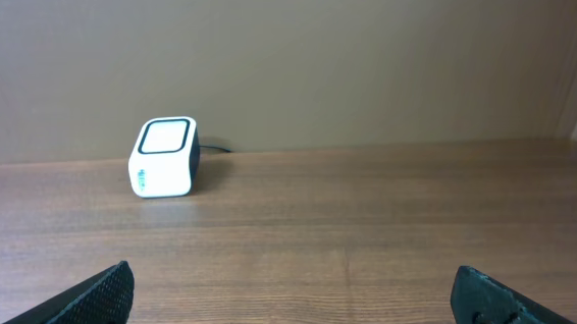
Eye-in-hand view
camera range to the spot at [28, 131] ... 62.1 cm.
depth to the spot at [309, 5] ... 53.6 cm.
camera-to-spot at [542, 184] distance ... 49.1 cm.
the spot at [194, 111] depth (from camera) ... 61.2 cm.
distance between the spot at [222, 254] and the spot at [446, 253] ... 25.4 cm.
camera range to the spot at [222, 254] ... 38.5 cm.
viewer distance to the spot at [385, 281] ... 33.5 cm.
